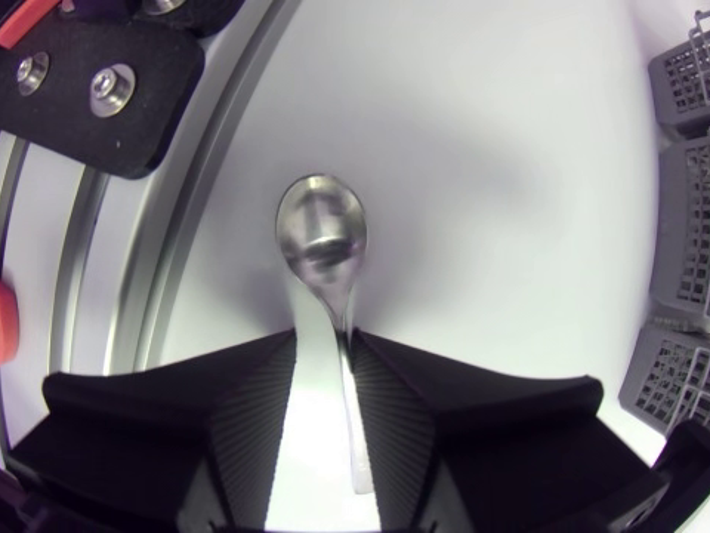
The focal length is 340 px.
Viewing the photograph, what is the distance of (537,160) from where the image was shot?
0.118 meters

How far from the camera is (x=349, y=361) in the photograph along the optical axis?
0.112 m

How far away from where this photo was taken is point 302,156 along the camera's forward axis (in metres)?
0.109

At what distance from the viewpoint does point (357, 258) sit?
0.334 feet

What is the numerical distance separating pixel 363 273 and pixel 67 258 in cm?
9.5

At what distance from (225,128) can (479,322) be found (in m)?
0.115

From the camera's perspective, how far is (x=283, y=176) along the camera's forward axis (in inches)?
4.31

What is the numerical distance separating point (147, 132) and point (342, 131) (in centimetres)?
6.7

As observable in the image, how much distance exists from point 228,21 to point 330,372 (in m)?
0.117

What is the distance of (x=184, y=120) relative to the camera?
6.9 cm

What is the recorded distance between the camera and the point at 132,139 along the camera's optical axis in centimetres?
6.0

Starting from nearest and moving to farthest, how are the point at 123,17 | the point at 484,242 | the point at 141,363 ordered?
the point at 123,17, the point at 141,363, the point at 484,242

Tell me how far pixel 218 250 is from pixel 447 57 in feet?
0.374

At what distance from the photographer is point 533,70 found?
0.373 ft

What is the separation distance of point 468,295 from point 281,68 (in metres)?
0.108

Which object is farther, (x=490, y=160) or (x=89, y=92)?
(x=490, y=160)

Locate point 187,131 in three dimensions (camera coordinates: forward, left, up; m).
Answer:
(0.072, 0.042, 0.034)

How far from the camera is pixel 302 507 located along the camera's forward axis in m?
0.125

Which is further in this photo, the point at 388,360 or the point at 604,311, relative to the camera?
the point at 604,311

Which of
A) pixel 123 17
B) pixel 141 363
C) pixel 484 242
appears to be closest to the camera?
pixel 123 17

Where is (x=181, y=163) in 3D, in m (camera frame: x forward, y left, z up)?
(0.077, 0.045, 0.027)

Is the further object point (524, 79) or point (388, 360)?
point (524, 79)

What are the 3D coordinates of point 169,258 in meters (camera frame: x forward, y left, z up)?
(0.096, 0.059, 0.002)
